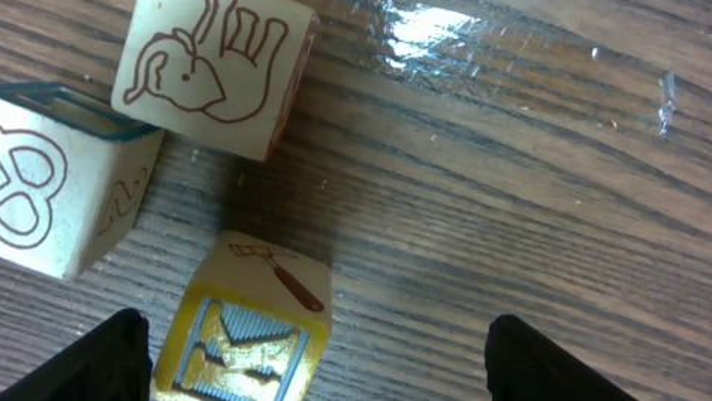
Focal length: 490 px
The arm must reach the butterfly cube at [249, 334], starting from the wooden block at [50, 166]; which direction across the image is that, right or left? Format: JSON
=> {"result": "right"}
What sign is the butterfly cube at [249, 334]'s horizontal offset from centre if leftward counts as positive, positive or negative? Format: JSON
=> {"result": "positive"}
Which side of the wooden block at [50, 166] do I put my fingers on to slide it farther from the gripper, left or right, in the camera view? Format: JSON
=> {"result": "right"}
